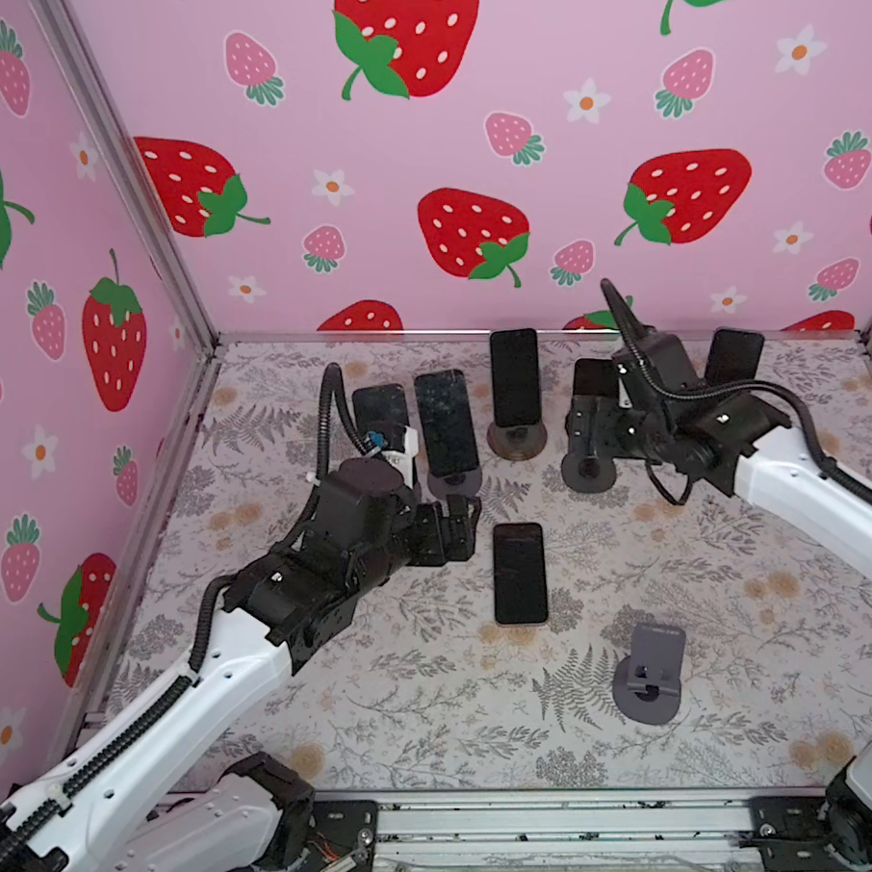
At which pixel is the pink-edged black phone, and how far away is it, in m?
(521, 581), 0.936 m
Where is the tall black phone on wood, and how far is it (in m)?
(516, 386), 1.008 m
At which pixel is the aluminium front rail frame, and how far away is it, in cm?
(727, 836), 77.0 cm
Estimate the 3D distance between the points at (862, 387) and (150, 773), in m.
1.13
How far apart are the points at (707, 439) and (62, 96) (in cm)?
89.6
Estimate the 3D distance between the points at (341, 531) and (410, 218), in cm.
65.1
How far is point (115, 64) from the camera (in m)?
0.90
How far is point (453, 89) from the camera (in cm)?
93.8
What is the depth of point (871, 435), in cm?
110.7
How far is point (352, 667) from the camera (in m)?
0.87
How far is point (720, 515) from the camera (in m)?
1.01
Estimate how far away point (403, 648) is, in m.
0.89
